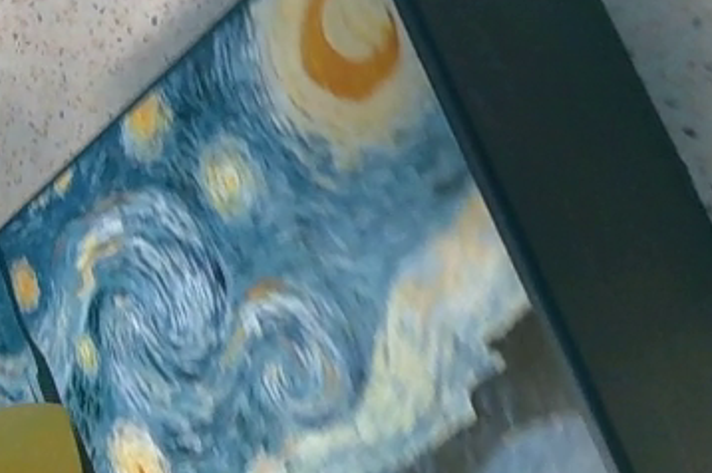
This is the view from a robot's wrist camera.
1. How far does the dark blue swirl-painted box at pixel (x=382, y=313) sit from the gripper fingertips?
0.029m
